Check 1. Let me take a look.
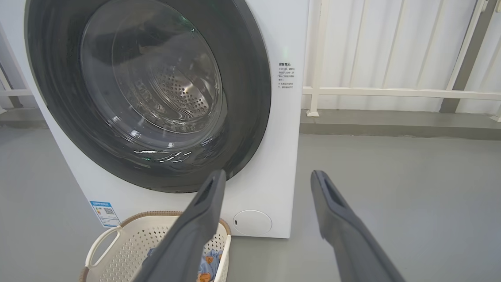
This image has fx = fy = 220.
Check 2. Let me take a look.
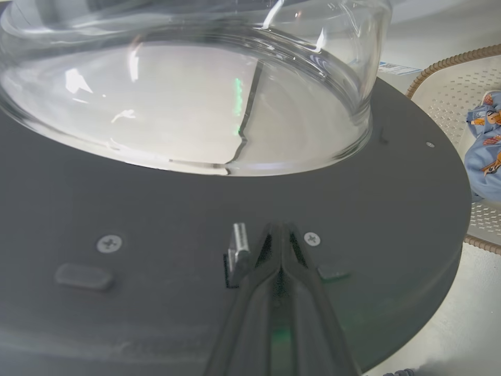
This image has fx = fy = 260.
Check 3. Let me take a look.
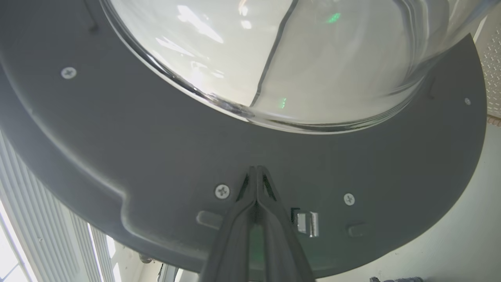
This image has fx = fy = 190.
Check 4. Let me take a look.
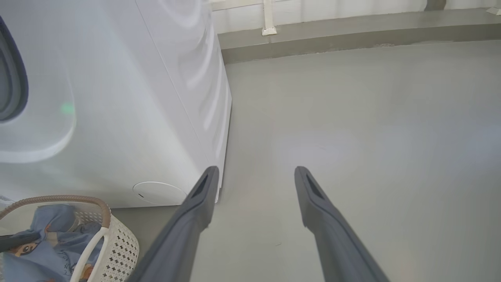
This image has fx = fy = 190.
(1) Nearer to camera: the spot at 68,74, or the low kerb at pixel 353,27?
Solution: the spot at 68,74
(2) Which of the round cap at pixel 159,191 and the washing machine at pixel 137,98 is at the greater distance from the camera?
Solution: the round cap
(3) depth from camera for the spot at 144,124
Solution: 24.7 cm
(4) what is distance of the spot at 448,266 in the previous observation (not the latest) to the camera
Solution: 33.2 cm
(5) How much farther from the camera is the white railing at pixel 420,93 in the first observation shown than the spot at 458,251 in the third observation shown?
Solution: 82.7 cm
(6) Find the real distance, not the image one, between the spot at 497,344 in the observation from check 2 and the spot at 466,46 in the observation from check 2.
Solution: 45.5 cm
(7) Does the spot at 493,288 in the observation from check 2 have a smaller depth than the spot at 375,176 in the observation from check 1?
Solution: yes
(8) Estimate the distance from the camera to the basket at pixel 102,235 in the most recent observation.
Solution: 28.3 cm
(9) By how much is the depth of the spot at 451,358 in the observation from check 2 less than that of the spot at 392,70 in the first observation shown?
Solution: 73.4 cm
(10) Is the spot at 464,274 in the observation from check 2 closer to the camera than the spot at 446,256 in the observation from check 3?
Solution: no
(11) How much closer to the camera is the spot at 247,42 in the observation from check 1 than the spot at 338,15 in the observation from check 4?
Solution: 65.3 cm
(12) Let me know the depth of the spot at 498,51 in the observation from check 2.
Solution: 26.7 cm
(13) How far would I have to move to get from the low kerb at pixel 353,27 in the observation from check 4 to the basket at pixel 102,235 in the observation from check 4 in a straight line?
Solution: 115.5 cm
